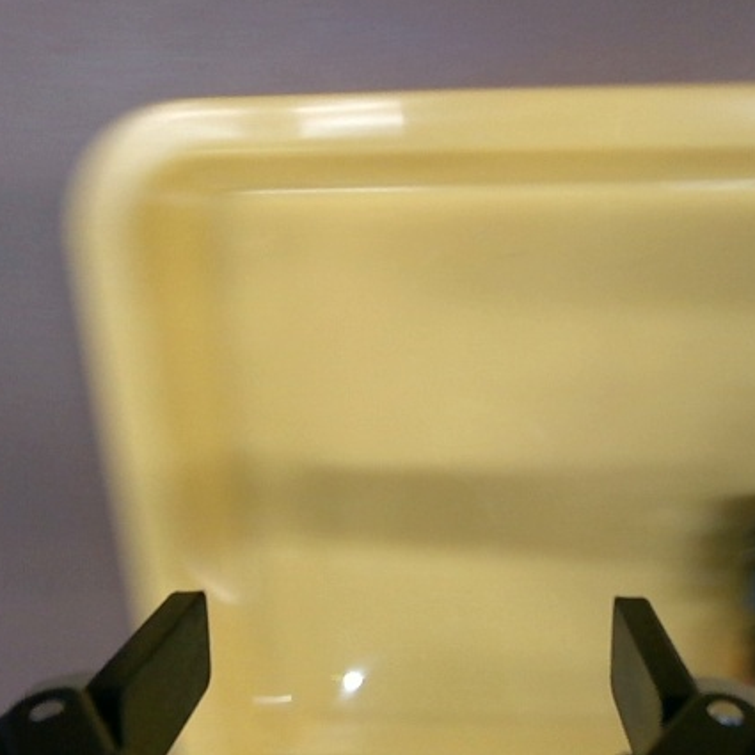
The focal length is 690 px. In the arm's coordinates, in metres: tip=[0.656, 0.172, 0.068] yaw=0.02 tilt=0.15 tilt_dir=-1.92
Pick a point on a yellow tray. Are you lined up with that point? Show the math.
Yellow tray: at (452, 363)
Going straight down, the gripper lands at: (438, 494)
Error right in the image ≈ 0.005 m
Error up in the image ≈ 0.045 m
Image right, in the arm's axes = (cos(yaw), sin(yaw)) = (cos(0.02), sin(0.02)) = (1.000, 0.020)
Image up, in the arm's axes = (-sin(yaw), cos(yaw)) = (-0.020, 1.000)
Move = error right · image right + error up · image up = 0.005 · (1.000, 0.020) + 0.045 · (-0.020, 1.000) = (0.004, 0.045) m
Target = tip + move = (0.656, 0.172) + (0.004, 0.045) = (0.660, 0.217) m
Length of the move = √(0.004² + 0.045²) = 0.045 m
Lined up (within 0.02 m)? 0.045 ≥ 0.02, so no
